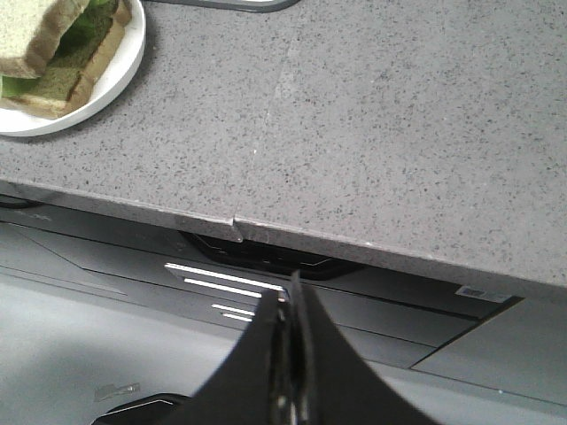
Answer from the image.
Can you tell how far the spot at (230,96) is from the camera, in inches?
14.2 inches
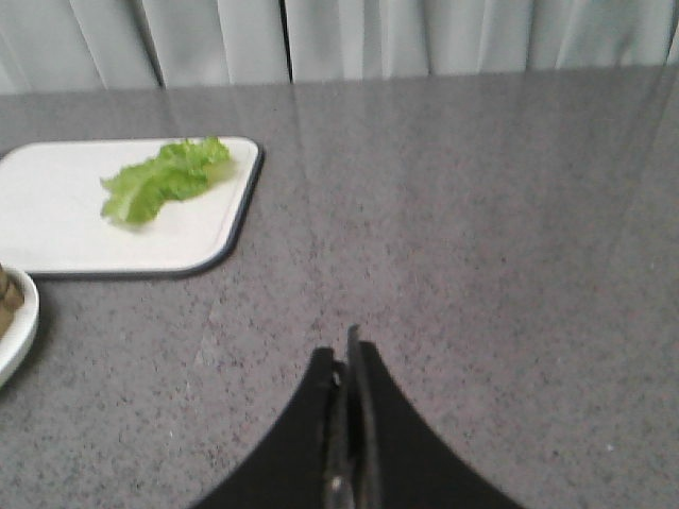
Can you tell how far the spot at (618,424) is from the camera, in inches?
12.7 inches
